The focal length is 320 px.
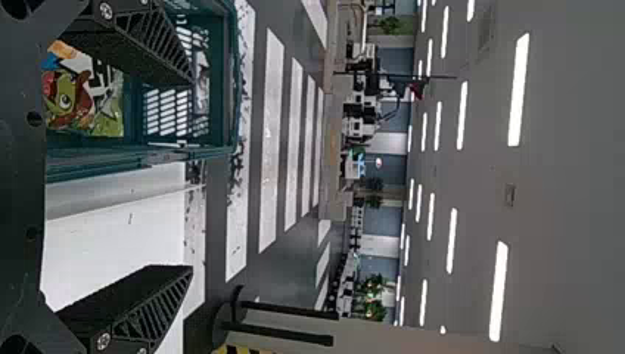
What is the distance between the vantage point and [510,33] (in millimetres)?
4039

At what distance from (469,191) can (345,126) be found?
4.510 meters

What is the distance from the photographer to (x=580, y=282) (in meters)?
2.409

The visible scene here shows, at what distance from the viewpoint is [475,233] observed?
16.001 ft

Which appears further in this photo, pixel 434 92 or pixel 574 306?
pixel 434 92

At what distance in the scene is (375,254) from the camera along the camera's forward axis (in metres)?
14.216

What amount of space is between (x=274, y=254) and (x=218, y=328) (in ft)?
4.825

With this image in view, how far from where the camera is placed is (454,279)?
18.934 ft

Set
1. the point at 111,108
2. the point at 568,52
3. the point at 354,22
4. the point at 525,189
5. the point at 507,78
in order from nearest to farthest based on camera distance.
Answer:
1. the point at 111,108
2. the point at 568,52
3. the point at 525,189
4. the point at 507,78
5. the point at 354,22

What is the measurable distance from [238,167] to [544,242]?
2.858 meters

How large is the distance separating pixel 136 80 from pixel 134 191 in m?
0.167

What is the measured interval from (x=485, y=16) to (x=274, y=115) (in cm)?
404.1

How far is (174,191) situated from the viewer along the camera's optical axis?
1.827 feet

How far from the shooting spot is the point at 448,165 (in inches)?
271.26

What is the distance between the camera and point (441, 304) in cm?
657.8

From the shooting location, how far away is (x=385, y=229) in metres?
14.107

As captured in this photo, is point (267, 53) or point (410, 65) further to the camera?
point (410, 65)

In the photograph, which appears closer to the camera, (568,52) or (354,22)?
(568,52)

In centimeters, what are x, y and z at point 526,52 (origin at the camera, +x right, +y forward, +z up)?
(240.2, 355.0, 138.2)

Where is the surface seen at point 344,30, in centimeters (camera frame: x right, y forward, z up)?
(77.0, 779.1, 355.5)

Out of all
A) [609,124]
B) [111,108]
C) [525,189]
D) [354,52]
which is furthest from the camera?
[354,52]

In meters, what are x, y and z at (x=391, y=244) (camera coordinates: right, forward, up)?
(3.455, 14.043, -3.018)

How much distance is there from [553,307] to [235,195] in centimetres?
287.4
